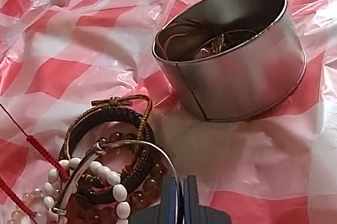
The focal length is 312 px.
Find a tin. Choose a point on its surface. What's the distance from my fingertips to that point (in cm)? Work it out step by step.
Where the fingertips would meet: pixel (182, 197), depth: about 12.9 cm
Tin: pixel (228, 60), depth: about 16.8 cm
Forward = object depth - fingertip depth = 16.8 - 12.9 = 3.9 cm
Right of the fingertips: about 2.6 cm
Down from the fingertips: about -6.5 cm
Distance = sqrt(forward^2 + right^2 + down^2) = sqrt(3.9^2 + 2.6^2 + (-6.5)^2) = 8.0 cm
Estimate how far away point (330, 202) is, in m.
0.13
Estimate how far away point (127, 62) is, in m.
0.29
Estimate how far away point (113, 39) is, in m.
0.31
